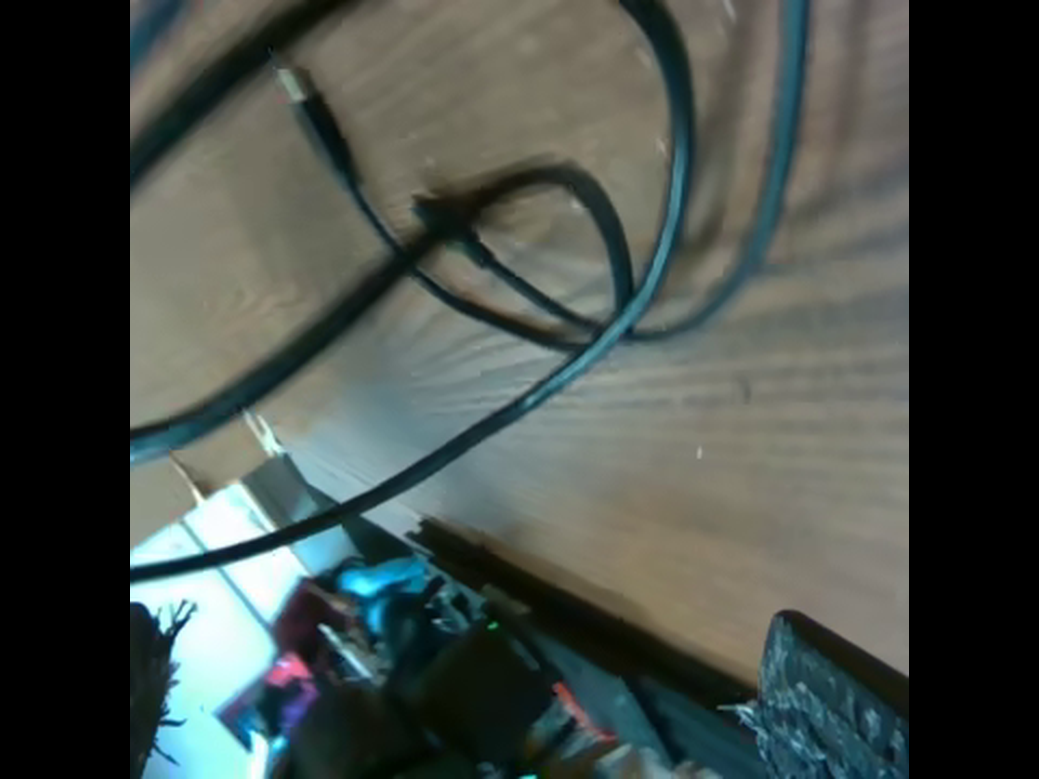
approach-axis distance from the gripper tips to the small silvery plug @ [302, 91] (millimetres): 212
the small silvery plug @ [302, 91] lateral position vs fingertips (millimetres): left by 66
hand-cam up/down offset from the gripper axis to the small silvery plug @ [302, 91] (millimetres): up by 63
